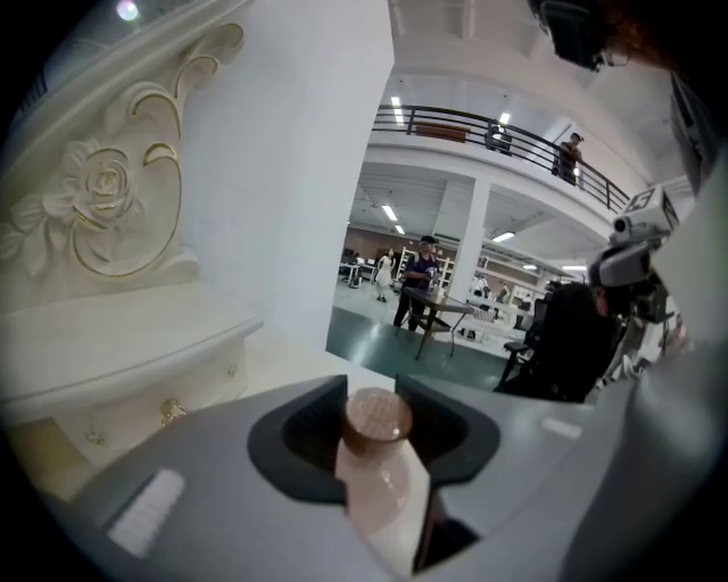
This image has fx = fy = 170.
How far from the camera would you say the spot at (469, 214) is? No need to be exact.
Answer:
1.9m.
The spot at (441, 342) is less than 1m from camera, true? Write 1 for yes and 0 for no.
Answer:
0
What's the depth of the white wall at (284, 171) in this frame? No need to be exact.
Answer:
0.3m.
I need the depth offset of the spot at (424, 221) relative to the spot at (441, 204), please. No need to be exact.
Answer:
1.2m.
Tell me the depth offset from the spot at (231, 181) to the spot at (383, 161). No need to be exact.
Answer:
2.0m.
